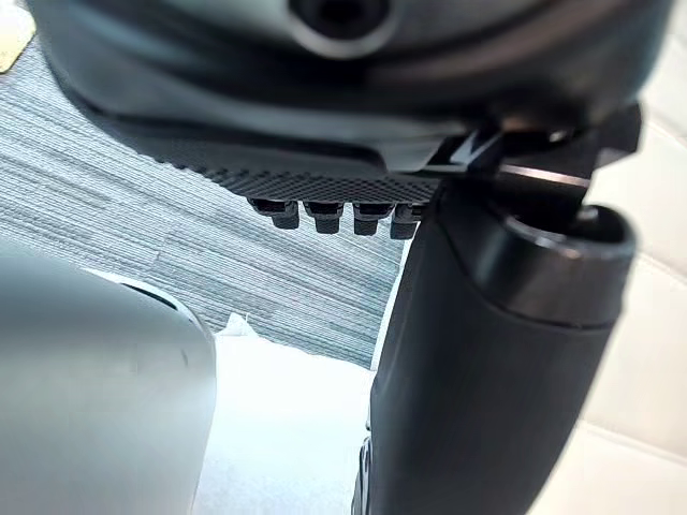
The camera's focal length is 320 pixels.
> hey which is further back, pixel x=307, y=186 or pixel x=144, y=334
pixel x=144, y=334
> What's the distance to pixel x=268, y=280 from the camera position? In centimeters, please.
~61.2 cm
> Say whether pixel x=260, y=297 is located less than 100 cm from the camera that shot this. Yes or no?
yes
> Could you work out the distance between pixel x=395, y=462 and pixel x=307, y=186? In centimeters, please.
~6.2 cm
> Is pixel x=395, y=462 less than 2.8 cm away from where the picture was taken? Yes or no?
no
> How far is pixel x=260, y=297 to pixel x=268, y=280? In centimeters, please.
~3.6 cm
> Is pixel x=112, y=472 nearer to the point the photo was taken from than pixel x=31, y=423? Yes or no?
no
